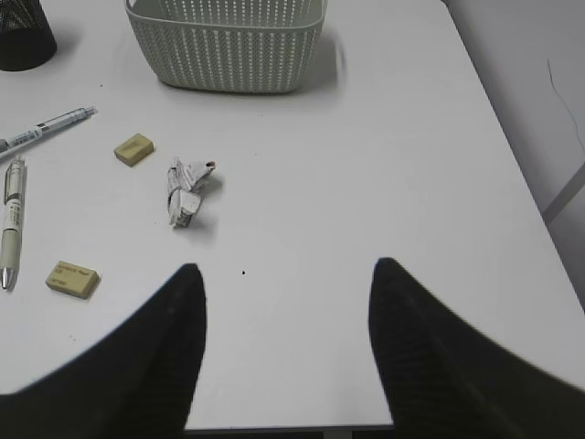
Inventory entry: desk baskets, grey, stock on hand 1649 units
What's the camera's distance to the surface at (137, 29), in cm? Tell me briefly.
In camera coordinates, the surface at (137, 29) has a depth of 45.6 centimetres.
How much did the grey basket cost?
The photo doesn't show what the basket cost, so I can't tell.
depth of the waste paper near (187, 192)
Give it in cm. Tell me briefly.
Looking through the camera, the waste paper near (187, 192) is about 38.5 centimetres away.
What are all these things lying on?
They are lying on a plain white surface, like a tabletop.
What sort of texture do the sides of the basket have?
The sides have a regular grid-like pattern of small holes.
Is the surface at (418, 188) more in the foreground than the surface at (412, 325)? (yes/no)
No
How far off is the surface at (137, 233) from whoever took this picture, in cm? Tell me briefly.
Looking through the camera, the surface at (137, 233) is about 39.0 centimetres away.
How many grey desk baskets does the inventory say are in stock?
The inventory lists 1649 units in stock.
